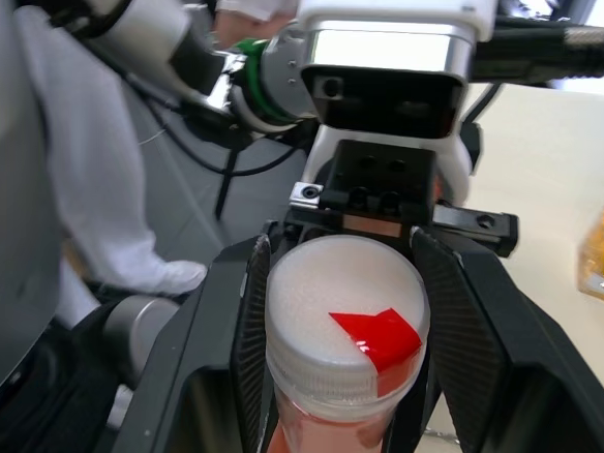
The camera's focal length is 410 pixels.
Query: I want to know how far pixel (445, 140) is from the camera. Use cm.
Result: approximately 13.5 cm
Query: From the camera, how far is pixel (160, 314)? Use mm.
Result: approximately 418 mm
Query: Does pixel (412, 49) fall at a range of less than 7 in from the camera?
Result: yes
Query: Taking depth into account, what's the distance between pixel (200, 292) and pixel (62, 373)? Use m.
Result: approximately 0.333 m
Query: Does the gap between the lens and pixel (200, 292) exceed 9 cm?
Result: no
